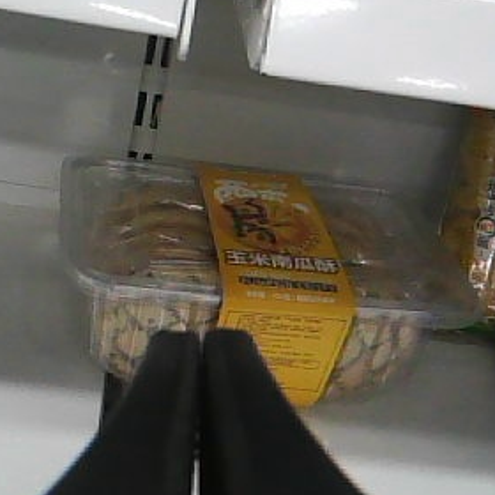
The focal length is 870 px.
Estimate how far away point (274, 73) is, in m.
0.23
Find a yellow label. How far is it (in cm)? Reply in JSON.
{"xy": [250, 266], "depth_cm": 47.7}
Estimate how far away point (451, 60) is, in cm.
23.4
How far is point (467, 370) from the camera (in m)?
0.59
